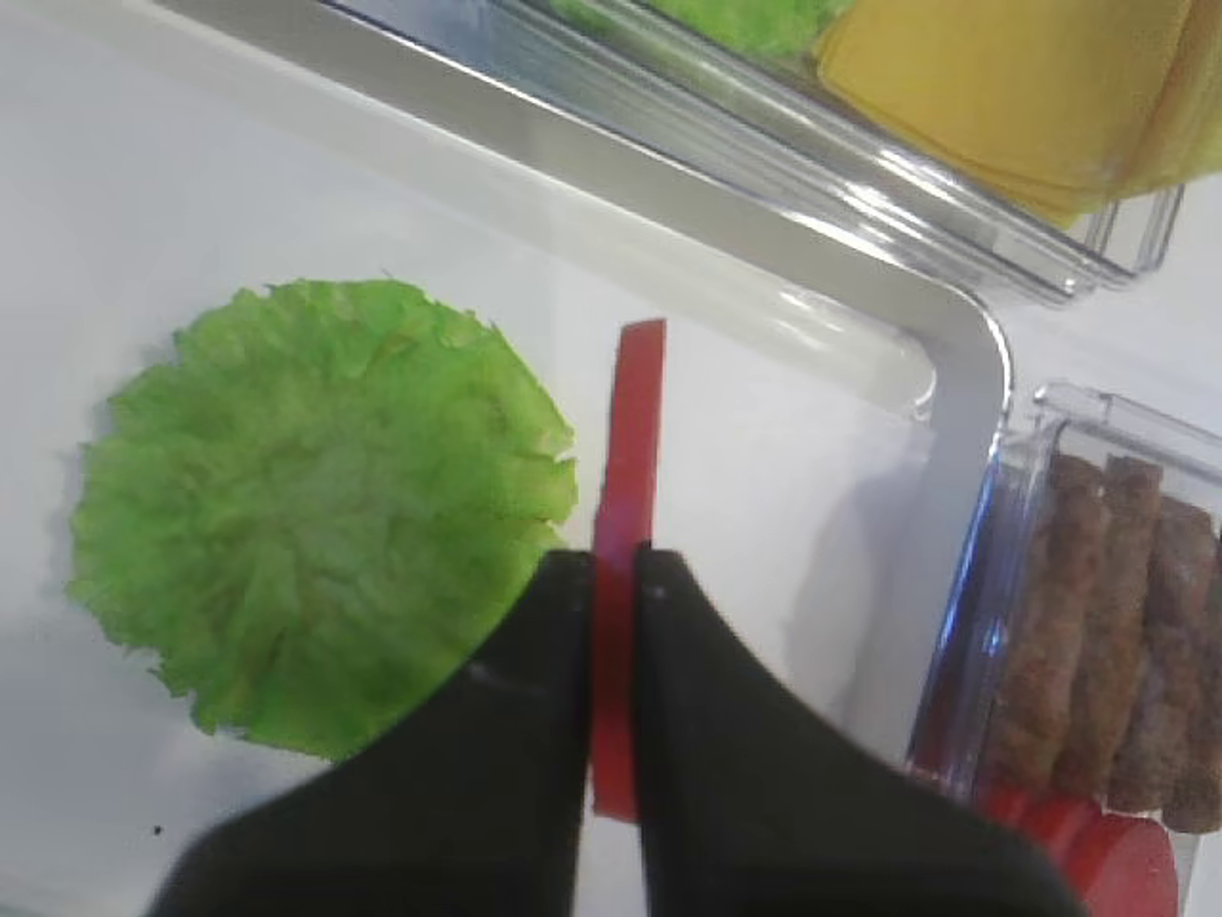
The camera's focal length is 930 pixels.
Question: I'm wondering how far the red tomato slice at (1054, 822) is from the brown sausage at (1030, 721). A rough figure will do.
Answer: Estimated: 5 cm.

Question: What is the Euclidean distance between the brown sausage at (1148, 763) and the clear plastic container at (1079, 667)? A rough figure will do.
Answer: About 3 cm.

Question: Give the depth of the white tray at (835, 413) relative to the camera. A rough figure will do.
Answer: Close to 29 cm.

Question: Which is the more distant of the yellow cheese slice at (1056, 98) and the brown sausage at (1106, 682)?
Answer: The yellow cheese slice is further away.

